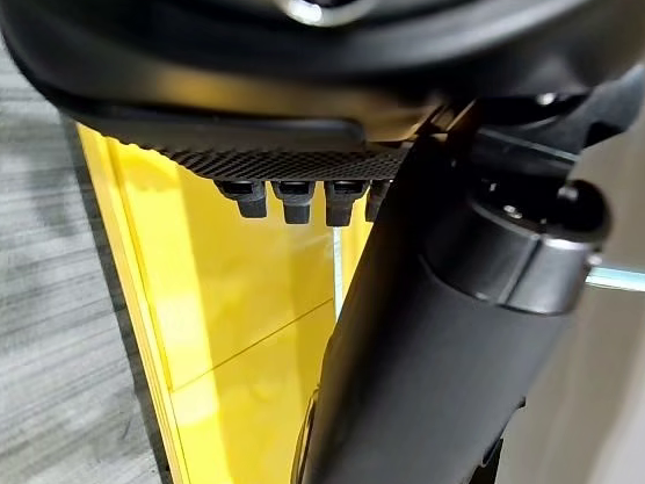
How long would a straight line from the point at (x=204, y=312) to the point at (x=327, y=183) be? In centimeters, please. Looks like 48.4 centimeters.
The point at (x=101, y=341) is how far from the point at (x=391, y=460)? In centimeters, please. About 70.3 centimeters, straight-line.
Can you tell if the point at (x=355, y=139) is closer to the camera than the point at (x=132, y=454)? Yes.
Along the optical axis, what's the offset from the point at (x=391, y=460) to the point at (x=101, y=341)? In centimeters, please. Around 55.2 centimeters deeper.
